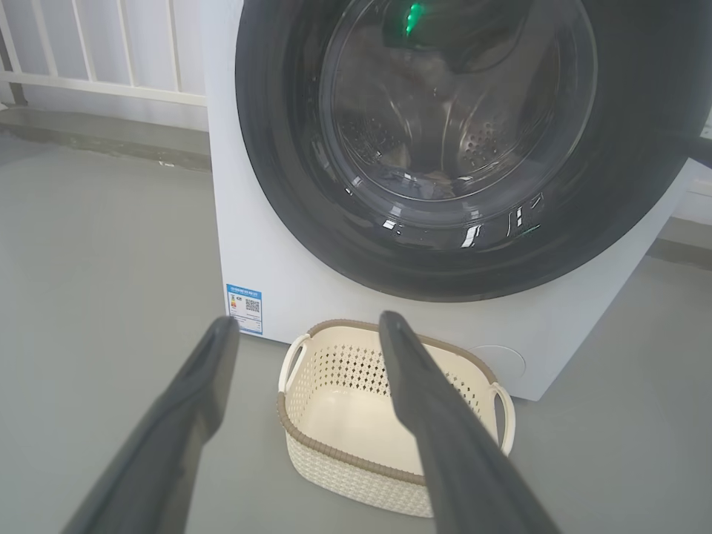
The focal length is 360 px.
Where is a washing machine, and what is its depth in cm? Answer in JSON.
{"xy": [446, 153], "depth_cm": 47.3}
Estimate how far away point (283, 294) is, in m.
0.631
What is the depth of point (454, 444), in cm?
6.4
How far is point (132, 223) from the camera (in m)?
1.077
